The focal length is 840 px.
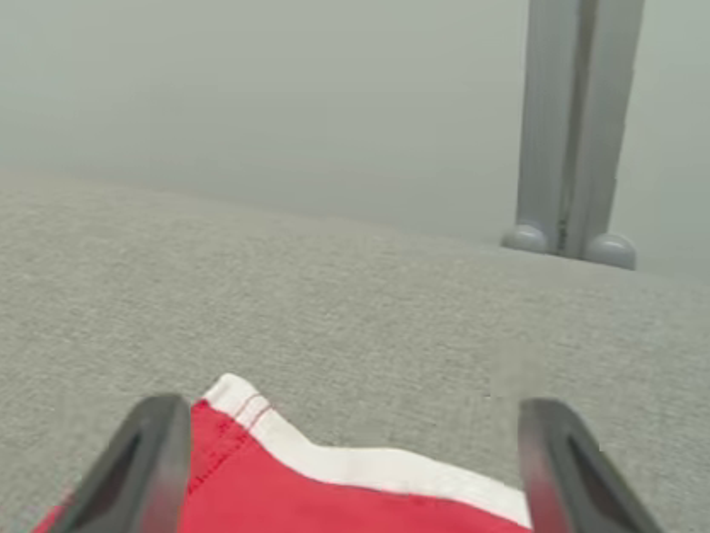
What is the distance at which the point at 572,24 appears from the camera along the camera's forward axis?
64.2cm

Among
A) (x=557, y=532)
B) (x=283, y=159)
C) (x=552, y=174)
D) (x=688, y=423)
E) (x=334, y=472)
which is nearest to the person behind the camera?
(x=557, y=532)

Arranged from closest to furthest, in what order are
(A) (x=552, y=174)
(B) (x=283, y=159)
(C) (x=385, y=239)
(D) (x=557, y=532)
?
(D) (x=557, y=532) → (C) (x=385, y=239) → (A) (x=552, y=174) → (B) (x=283, y=159)

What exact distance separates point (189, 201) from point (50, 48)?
43.5 centimetres

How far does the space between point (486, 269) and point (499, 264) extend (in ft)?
0.046

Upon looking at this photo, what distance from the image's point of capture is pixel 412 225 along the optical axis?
76.9 centimetres

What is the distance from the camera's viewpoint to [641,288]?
15.08 inches

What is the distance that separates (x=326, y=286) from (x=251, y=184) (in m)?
0.456

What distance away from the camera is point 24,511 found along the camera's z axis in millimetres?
258

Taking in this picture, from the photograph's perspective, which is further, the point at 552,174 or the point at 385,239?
the point at 552,174

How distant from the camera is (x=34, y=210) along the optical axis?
47.8cm

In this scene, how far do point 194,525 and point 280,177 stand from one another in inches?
24.20

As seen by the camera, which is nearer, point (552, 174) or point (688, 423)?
point (688, 423)

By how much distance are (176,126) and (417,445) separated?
61.6cm

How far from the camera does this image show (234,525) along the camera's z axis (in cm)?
20.7

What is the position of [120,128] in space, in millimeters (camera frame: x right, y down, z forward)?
(-236, -137, 854)

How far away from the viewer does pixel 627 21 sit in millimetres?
626

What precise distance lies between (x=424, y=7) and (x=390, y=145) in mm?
119

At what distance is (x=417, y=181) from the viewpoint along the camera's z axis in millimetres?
748

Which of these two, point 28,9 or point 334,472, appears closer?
point 334,472

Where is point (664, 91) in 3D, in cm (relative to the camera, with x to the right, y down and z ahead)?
(22.5, -12.6, 63.6)

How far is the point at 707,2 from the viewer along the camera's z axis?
59.8 centimetres

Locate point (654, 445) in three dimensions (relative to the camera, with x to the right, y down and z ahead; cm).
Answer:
(9.8, 5.9, 27.4)
